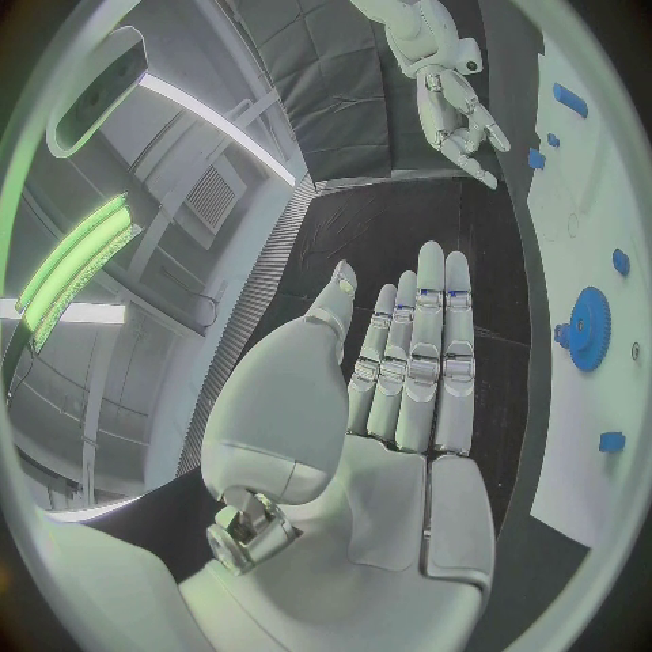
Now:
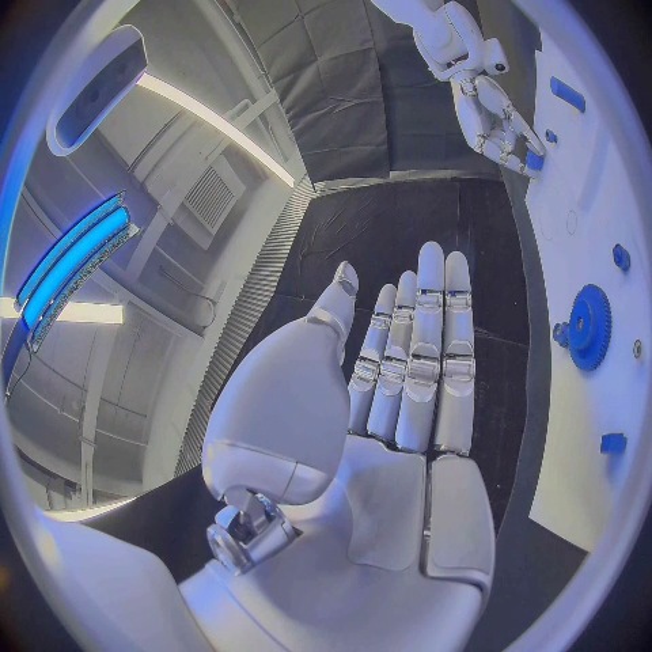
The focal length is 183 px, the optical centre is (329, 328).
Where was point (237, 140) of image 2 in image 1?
[238, 140]
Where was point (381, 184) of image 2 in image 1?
[382, 183]
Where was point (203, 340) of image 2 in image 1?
[204, 339]
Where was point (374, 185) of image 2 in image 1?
[375, 184]
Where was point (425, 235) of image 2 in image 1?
[426, 235]
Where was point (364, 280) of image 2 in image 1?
[364, 279]
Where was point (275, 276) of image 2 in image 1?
[276, 275]
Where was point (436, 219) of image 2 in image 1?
[438, 218]
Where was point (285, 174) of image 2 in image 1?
[286, 173]
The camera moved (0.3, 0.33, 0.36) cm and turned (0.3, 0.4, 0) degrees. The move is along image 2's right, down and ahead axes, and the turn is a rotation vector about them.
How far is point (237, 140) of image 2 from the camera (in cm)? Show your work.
Same point in image 1: (238, 140)
Lens distortion: too large to triangulate
Depth ≈ 109.9 cm
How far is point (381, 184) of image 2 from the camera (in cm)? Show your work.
Same point in image 1: (382, 183)
Lens distortion: too large to triangulate
Depth ≈ 109.9 cm
